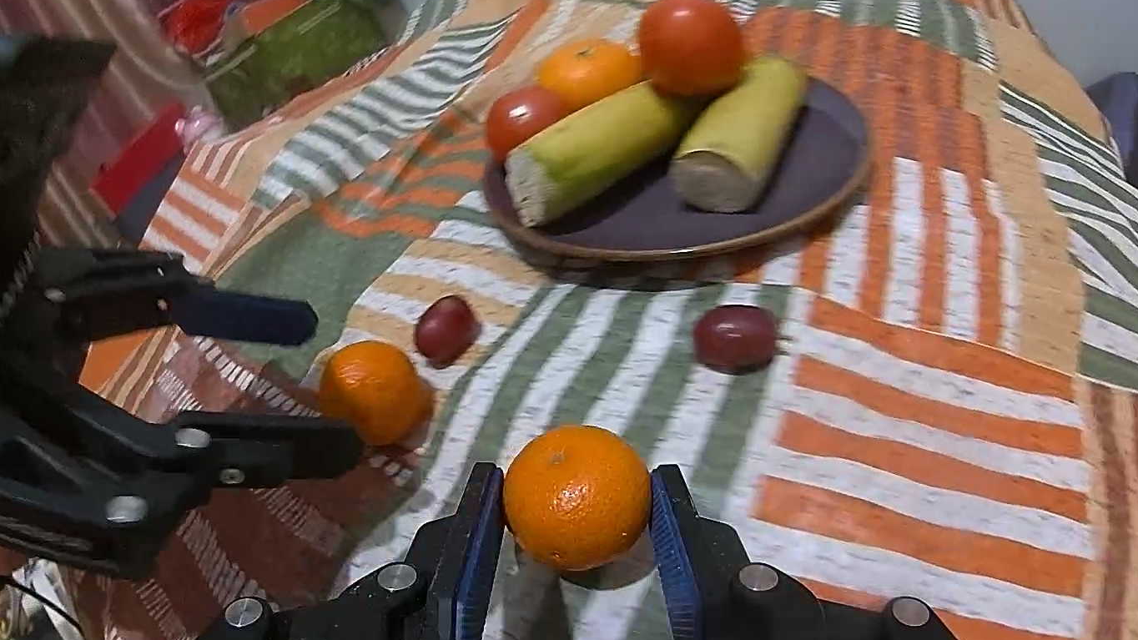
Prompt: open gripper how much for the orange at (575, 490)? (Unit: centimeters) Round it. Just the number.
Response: 3

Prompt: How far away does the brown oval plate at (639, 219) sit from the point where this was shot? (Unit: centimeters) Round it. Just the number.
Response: 22

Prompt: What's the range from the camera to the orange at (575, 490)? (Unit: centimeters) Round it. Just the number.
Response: 10

